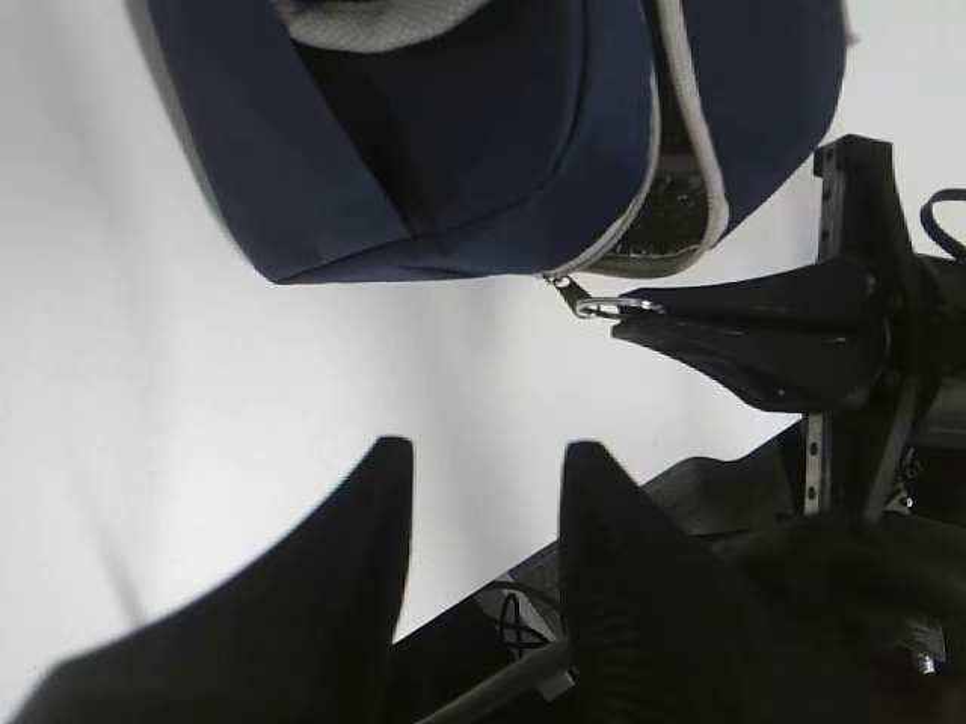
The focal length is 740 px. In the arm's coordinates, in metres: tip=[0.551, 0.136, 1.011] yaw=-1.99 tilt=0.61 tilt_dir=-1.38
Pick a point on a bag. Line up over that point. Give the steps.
Bag: pixel (439, 136)
Going straight down, the gripper lands at: (222, 390)
Gap right in the picture ≈ 0.029 m
Gap up in the picture ≈ 0.083 m
Picture right, in the arm's axes = (cos(yaw), sin(yaw)) = (cos(-1.99), sin(-1.99)) = (-0.407, -0.913)
Picture up, in the arm's axes = (-sin(yaw), cos(yaw)) = (0.913, -0.407)
Move = gap right × picture right + gap up × picture up = 0.029 × (-0.407, -0.913) + 0.083 × (0.913, -0.407) = (0.064, -0.060) m
New position = tip + move = (0.551, 0.136) + (0.064, -0.060) = (0.615, 0.076) m
Length of the move = √(0.064² + (-0.060)²) = 0.088 m
Lined up before the move (within 0.02 m)? 0.088 ≥ 0.02, so no
